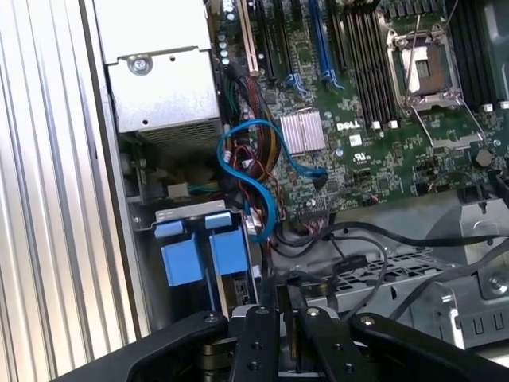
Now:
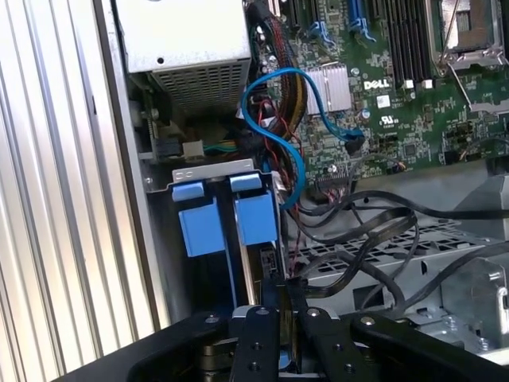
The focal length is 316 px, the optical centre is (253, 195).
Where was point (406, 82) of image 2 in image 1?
[374, 123]
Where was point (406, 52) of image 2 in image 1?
[373, 97]
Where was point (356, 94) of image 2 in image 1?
[330, 134]
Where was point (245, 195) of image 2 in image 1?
[219, 231]
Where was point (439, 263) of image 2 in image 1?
[408, 288]
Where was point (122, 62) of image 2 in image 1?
[113, 124]
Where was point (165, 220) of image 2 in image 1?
[151, 254]
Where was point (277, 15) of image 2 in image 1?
[256, 70]
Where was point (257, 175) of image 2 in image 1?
[228, 214]
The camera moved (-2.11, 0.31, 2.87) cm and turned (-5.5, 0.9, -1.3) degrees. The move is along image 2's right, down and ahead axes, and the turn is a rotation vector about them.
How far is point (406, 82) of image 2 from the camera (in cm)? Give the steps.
In image 1: (374, 123)
Lens distortion: small
With the camera's turn undone = (374, 123) rotated by (5.5, -0.9, 1.3) degrees = (373, 94)
Shift in x = 373 − 406 = -33 px
Pixels from centre = 373 − 253 = 120 px
Depth = (focal length × move right − pixels from centre × move ahead) ÷ shift = (316 × (-2.11) − 120 × 2.87) ÷ (-33) = (-666.76 − 344.4) ÷ (-33) = -1011.16 ÷ (-33) = 30.6 cm
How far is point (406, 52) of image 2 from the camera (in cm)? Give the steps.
In image 1: (373, 97)
Lens distortion: small
With the camera's turn undone = (373, 97) rotated by (5.5, -0.9, 1.3) degrees = (374, 66)
Shift in x = 374 − 406 = -32 px
Pixels from centre = 374 − 253 = 121 px
Depth = (focal length × move right − pixels from centre × move ahead) ÷ shift = (316 × (-2.11) − 121 × 2.87) ÷ (-32) = (-666.76 − 347.27) ÷ (-32) = -1014.03 ÷ (-32) = 31.7 cm
